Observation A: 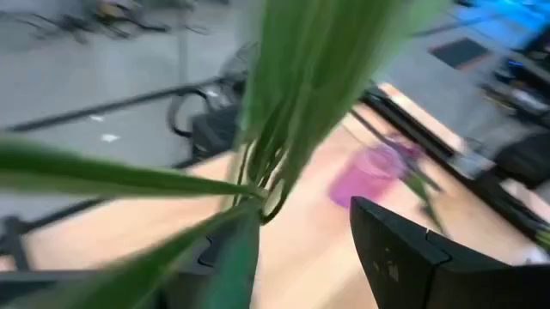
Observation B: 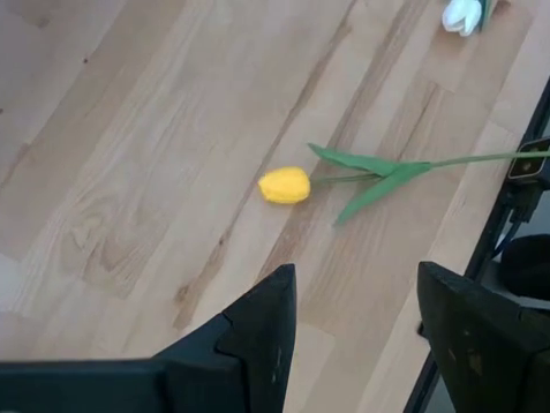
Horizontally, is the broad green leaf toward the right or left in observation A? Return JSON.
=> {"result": "left"}
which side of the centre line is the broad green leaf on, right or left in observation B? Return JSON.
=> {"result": "right"}
